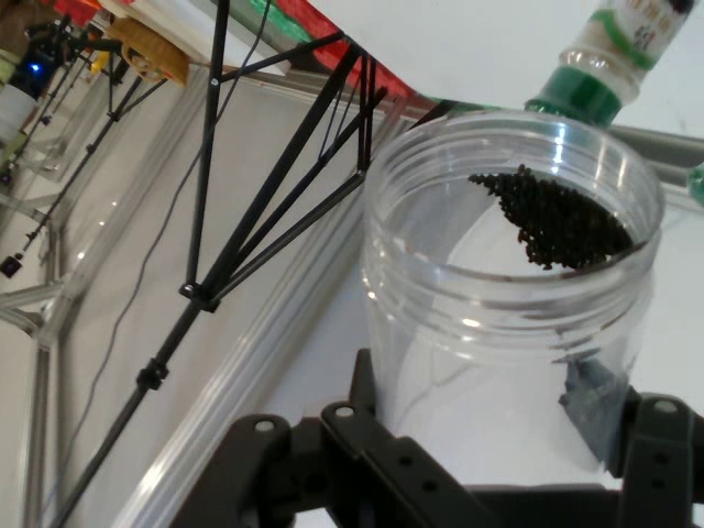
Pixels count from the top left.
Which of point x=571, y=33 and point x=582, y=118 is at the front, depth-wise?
Point x=582, y=118 is closest.
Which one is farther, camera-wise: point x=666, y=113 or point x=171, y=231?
It's point x=171, y=231.
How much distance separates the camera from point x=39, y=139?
Roughly 4.09 m.
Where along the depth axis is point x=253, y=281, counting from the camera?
Point x=253, y=281 sits about 1.42 m away.
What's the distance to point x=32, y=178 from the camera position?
Somewhere near 4.07 m.
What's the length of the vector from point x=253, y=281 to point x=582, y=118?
~1.17 m
